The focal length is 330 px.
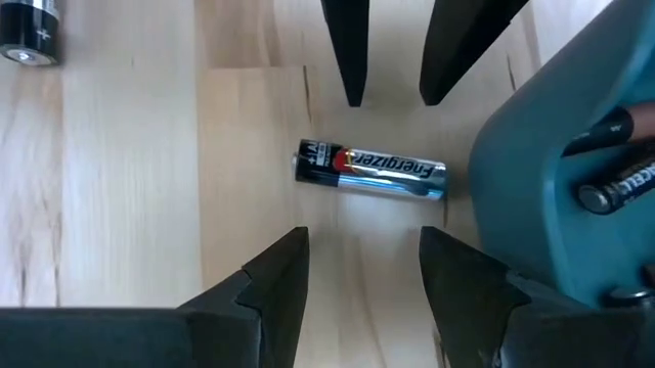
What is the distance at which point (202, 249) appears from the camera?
0.357 feet

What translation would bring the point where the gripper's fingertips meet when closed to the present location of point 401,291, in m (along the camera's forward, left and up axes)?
(0.004, -0.013, -0.017)

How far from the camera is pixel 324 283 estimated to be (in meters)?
0.111

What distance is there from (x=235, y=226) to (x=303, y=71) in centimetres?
6.0

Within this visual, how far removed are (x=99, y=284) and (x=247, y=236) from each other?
0.159 ft

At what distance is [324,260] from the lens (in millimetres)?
112

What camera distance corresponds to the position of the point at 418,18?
0.413 ft

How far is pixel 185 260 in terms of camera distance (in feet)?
0.354

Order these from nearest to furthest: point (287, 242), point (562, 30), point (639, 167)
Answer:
point (287, 242) < point (639, 167) < point (562, 30)

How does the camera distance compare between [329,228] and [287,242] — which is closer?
[287,242]

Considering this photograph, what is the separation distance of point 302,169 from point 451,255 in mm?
52

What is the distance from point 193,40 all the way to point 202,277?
0.271 feet

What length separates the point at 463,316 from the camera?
0.252 feet

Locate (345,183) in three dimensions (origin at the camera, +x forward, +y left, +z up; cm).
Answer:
(10.9, -0.5, 0.1)

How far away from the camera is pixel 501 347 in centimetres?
6.3

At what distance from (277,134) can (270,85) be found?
18 mm

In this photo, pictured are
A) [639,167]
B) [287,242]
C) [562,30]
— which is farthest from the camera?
[562,30]

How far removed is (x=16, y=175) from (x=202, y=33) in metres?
0.077

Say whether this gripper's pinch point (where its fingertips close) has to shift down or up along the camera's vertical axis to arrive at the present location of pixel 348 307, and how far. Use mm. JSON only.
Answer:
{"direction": "down", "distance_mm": 22}

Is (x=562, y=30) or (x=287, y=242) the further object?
(x=562, y=30)

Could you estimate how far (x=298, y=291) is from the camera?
8.6 centimetres

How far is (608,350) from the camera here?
0.136 ft

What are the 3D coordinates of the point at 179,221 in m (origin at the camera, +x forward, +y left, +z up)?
(0.109, 0.050, -0.011)

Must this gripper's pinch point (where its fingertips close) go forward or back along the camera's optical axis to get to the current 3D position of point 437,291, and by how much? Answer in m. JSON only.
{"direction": "back", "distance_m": 0.019}

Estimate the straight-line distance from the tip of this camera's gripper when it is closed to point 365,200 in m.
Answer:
0.015

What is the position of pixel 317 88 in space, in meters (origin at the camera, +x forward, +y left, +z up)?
(0.119, 0.005, 0.035)
